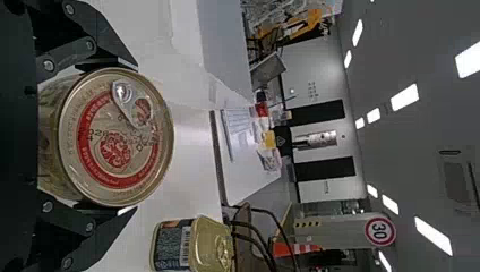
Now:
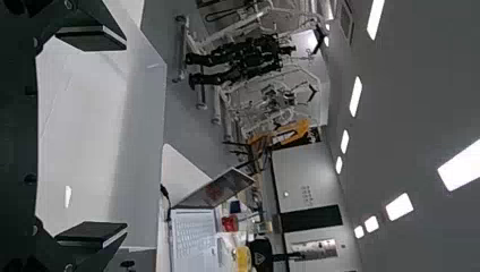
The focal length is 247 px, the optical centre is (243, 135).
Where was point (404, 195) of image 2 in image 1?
[412, 86]
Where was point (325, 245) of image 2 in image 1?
[327, 136]
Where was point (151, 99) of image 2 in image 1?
out of view
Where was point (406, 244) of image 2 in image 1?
[404, 130]
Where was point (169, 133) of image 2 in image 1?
hidden
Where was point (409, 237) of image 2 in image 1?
[408, 124]
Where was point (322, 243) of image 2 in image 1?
[324, 134]
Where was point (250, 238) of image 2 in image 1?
[272, 125]
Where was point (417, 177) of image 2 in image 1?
[429, 67]
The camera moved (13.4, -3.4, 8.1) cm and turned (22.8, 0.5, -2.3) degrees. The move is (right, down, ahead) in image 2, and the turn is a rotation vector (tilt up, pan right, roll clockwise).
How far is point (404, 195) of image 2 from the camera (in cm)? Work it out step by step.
In image 1: (412, 86)
Lens distortion: small
With the camera's turn undone = (412, 86) rotated by (-22.8, -0.5, 2.3) degrees = (410, 192)
Parallax in x = 410 - 404 = 6 px, too small to triangulate
Estimated depth ≈ 356.4 cm
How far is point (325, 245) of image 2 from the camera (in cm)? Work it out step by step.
In image 1: (327, 136)
Lens distortion: small
With the camera's turn undone = (327, 136) rotated by (-22.8, -0.5, 2.3) degrees = (330, 244)
Parallax in x = 330 - 325 = 5 px, too small to triangulate
Estimated depth ≈ 648.2 cm
